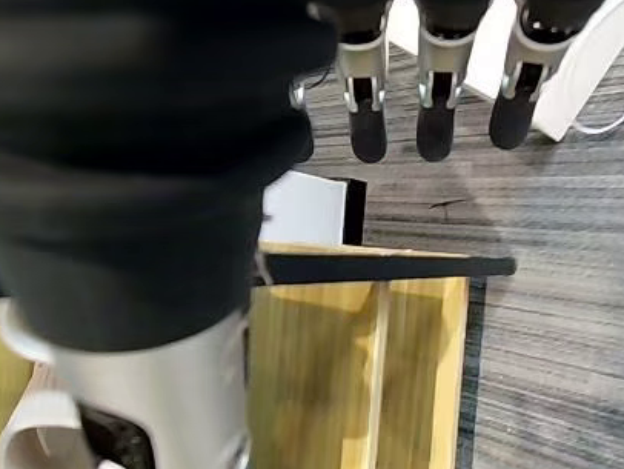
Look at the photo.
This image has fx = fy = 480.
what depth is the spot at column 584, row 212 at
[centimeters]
56 cm
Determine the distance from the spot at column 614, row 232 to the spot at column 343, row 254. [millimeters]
383 mm
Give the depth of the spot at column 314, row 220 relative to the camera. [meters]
0.68 m
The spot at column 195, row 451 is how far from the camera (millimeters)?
74 mm
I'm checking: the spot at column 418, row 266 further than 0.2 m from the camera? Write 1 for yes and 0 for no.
1
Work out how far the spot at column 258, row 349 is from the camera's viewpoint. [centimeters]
51 cm
